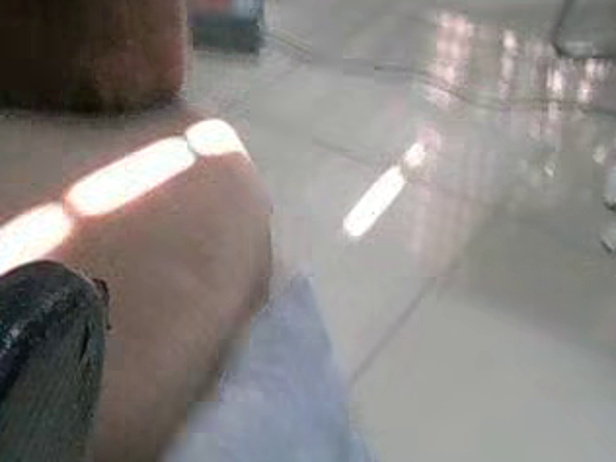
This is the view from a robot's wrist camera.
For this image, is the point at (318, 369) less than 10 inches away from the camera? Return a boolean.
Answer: False
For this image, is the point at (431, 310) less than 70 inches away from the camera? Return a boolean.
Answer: True
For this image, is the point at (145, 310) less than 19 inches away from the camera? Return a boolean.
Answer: False
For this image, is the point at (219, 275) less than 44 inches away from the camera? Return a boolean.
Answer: True
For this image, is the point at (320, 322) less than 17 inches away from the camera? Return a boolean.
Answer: False
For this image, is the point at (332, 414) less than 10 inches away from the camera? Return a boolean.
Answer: False
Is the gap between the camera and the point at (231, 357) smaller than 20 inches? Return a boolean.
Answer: False
